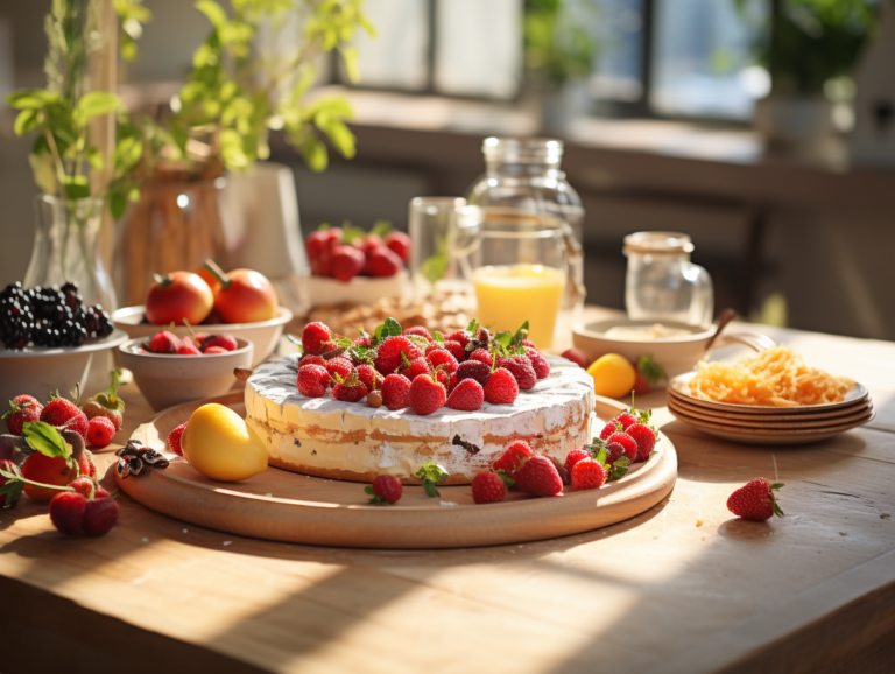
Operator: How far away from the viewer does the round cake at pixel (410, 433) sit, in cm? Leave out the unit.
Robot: 101.7
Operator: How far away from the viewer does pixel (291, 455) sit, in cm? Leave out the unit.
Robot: 105.3
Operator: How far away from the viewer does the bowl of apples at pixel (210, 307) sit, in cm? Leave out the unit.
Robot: 127.7
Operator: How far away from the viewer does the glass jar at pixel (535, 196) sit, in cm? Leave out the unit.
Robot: 144.0
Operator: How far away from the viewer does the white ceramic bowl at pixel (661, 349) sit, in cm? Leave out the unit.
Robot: 127.2
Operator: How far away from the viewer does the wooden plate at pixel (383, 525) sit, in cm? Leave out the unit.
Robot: 96.5
